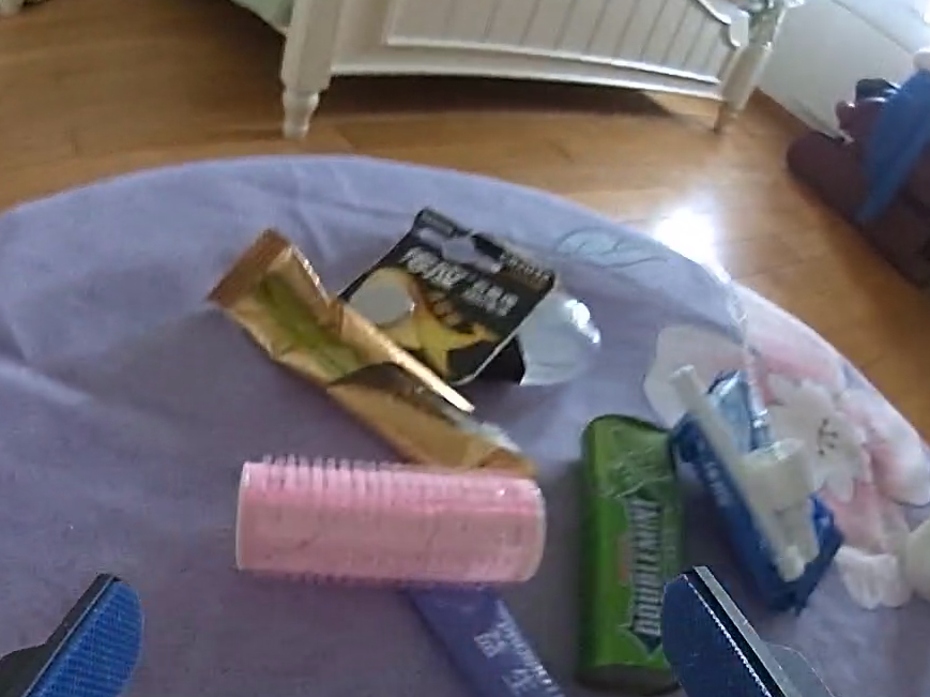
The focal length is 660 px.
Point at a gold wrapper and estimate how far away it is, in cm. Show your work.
Location: (357, 362)
Endpoints: (344, 411), (401, 347)
Size in pixels = √((401 − 344)² + (411 − 347)²) = 86 px
Real size ≈ 2.5 cm
Distance = focal length × real size ÷ size in pixels = 660 × 2.5 ÷ 86 = 19.2 cm
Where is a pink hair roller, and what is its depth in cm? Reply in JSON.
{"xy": [390, 519], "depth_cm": 14.8}
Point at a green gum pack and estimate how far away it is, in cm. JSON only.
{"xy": [633, 555], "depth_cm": 16.5}
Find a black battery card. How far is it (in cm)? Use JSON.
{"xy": [454, 308], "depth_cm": 22.0}
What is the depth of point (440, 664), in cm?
15.5
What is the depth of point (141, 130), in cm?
131.5
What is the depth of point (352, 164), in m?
0.274
